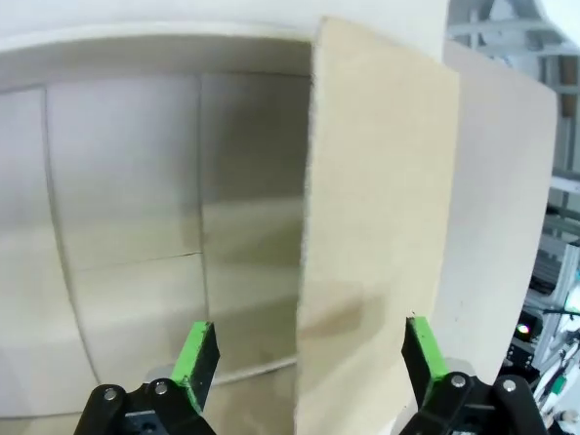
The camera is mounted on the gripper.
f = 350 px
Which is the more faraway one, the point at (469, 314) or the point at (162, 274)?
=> The more distant is the point at (469, 314).
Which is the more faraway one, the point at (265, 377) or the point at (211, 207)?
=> The more distant is the point at (265, 377).
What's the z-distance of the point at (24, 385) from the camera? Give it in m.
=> Approximately 0.200 meters.
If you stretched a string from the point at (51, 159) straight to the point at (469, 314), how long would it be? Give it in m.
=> That's roughly 0.497 meters.
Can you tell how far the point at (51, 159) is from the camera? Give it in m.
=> The depth is 0.184 meters.
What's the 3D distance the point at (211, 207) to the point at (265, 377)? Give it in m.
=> That's roughly 0.165 meters.
